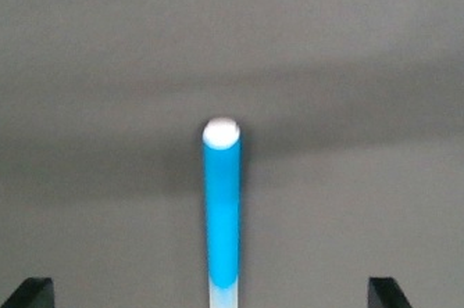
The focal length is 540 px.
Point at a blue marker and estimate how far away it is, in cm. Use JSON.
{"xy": [223, 222], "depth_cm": 24.6}
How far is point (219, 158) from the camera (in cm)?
22.4
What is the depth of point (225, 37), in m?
0.21
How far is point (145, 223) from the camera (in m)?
0.26
